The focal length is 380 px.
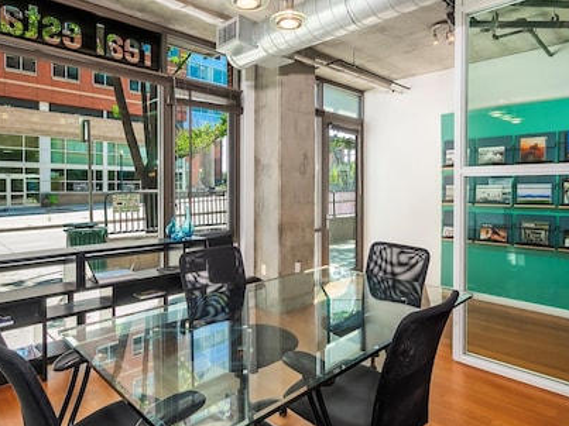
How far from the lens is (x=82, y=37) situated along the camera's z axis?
325 centimetres

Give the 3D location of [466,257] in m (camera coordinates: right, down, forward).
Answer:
(1.58, 0.38, 3.39)

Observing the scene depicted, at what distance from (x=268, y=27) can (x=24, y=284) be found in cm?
308

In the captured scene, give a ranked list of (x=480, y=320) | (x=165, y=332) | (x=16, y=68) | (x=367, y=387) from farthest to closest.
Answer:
(x=480, y=320)
(x=16, y=68)
(x=165, y=332)
(x=367, y=387)

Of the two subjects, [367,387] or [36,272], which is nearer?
[367,387]

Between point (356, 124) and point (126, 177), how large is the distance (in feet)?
12.7

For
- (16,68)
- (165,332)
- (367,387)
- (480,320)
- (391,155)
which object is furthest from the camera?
(391,155)

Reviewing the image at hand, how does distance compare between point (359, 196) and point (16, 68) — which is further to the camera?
point (359, 196)

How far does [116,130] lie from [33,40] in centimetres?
103

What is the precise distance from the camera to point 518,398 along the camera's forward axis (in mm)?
2857

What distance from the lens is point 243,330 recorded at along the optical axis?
2434 millimetres

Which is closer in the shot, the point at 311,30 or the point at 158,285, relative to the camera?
the point at 311,30

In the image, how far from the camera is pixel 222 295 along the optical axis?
2976 millimetres

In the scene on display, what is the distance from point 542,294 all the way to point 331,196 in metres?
2.95

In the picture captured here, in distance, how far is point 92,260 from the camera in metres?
3.41

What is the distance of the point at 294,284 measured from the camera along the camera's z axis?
3.51m

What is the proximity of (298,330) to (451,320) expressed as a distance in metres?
2.13

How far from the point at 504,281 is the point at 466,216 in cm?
105

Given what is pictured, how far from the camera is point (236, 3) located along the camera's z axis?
7.09 feet

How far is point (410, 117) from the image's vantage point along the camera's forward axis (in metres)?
5.80

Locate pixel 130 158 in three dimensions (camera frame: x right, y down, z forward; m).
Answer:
(-1.59, -0.57, 3.86)

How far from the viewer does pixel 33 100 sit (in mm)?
3234

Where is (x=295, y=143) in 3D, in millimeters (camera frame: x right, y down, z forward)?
(132, -863, 4616)
